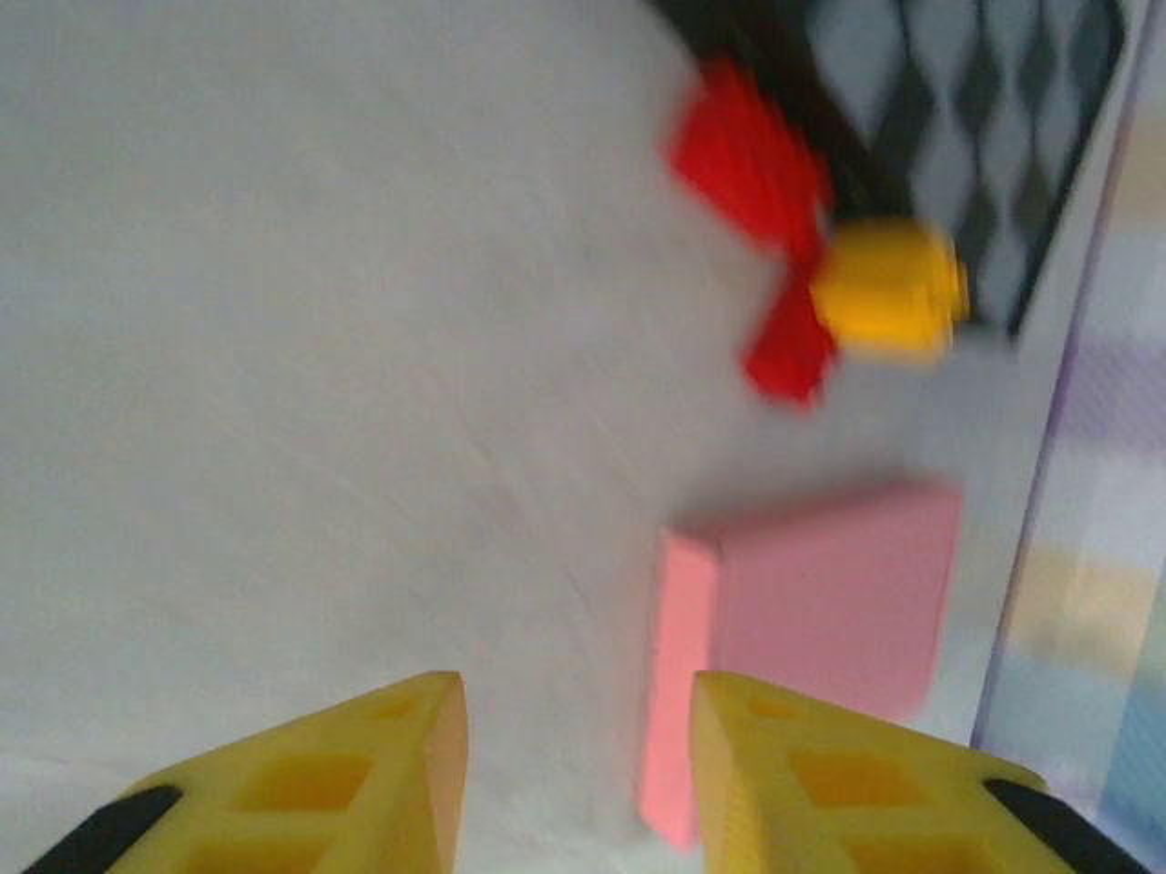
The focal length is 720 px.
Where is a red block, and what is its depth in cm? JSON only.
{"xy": [735, 150], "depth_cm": 23.3}
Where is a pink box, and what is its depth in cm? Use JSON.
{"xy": [815, 599], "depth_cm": 31.2}
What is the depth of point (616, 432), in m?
0.252
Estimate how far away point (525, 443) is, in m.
0.228
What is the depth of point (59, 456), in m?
0.151
